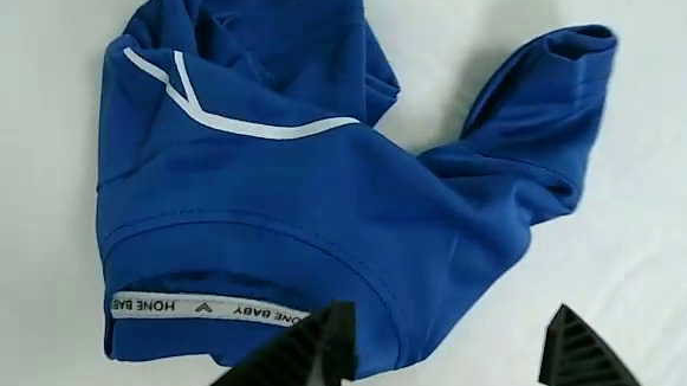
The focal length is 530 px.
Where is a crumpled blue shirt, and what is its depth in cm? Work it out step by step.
Position in the image: (309, 184)
Opposite edges: (99, 151), (583, 186)
Apparent span = sqrt((583 - 99)^2 + (186 - 151)^2) = 485 px
Real span: about 18.0 cm
Distance from the camera = focal length * real span / apparent span = 530 * 18.0 / 485 = 19.7 cm
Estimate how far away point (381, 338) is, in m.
0.199
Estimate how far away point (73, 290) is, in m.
0.242
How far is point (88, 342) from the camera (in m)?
0.245
